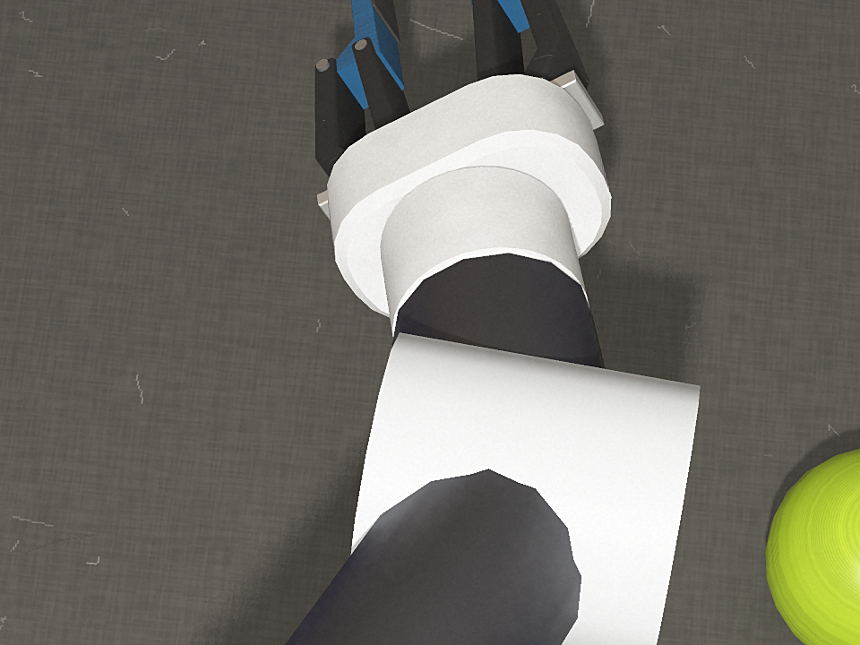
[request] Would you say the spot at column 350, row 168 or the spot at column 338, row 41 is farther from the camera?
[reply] The spot at column 338, row 41
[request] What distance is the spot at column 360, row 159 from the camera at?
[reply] 0.837m
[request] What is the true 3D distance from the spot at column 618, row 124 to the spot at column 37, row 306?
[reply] 0.235m
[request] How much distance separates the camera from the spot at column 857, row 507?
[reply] 0.915m
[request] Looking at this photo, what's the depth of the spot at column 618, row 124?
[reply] 1.050m
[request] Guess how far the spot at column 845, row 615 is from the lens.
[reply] 0.912m
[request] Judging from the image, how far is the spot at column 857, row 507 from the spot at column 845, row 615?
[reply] 0.037m
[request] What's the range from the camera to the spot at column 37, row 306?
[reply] 1.021m
